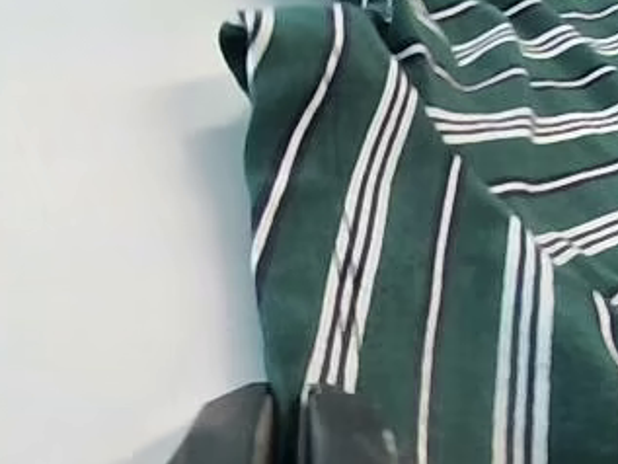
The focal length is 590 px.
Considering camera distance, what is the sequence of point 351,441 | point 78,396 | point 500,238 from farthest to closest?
point 500,238 > point 78,396 > point 351,441

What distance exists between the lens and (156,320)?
105 mm

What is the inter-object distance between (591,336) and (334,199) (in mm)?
57

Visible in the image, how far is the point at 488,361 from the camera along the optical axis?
10.7 centimetres

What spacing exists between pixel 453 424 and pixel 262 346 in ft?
0.12

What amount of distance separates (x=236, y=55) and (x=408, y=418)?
0.239 feet

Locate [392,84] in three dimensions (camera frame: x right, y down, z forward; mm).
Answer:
(17, -29, 129)

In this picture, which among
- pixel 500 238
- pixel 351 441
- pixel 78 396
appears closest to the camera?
pixel 351 441

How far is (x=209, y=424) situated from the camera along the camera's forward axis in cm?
6.8

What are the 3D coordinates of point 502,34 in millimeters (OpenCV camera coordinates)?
(58, -58, 198)

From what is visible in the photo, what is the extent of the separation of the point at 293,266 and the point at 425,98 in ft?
0.23

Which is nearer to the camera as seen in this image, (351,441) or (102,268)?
(351,441)

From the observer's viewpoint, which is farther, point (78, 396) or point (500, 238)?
point (500, 238)

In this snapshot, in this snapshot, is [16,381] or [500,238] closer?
[16,381]

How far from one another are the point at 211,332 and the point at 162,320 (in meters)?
0.01

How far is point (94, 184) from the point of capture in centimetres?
11.8

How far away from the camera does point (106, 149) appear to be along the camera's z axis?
12.6cm

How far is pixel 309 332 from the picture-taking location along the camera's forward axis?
93mm

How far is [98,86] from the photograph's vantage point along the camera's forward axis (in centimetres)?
13.8

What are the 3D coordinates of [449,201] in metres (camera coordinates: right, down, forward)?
(0.028, -0.006, 0.125)

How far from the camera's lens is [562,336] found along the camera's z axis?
11.4cm

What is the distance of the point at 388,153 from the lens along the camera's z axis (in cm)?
12.2

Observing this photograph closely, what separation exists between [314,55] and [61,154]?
0.05 metres
